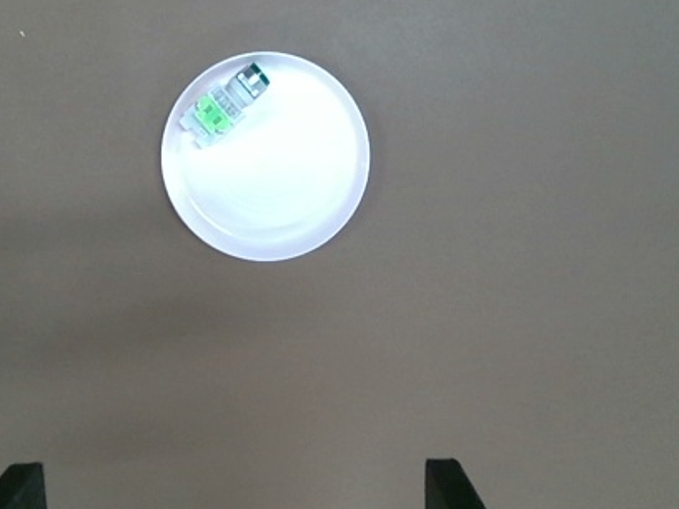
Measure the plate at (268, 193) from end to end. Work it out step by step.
Actual size ~ 18.5 cm
Edge pixels: (265, 52), (265, 260)
Size in pixels = 260 - 52 = 208 px
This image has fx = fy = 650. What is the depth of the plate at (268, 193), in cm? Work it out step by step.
Distance = focal length * actual size / size in pixels = 650 * 18.5 / 208 = 57.8 cm
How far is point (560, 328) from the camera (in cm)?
62.5
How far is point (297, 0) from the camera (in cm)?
56.1
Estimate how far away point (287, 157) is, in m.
0.59
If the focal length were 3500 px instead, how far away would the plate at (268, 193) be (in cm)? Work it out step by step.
Distance = focal length * actual size / size in pixels = 3500 * 18.5 / 208 = 311.3 cm
